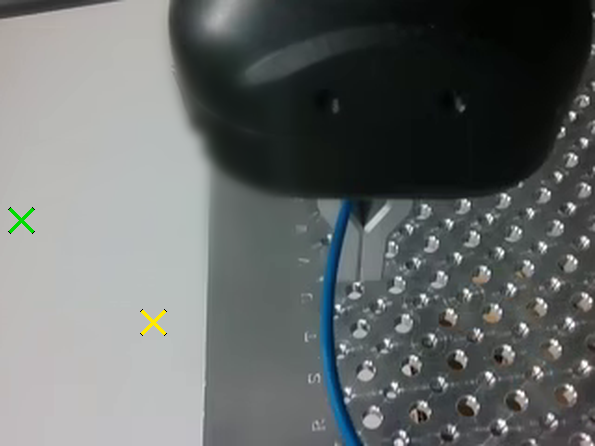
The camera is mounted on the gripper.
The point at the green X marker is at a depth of 344 mm.
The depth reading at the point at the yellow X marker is 286 mm.
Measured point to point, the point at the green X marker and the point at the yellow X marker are 120 mm apart.
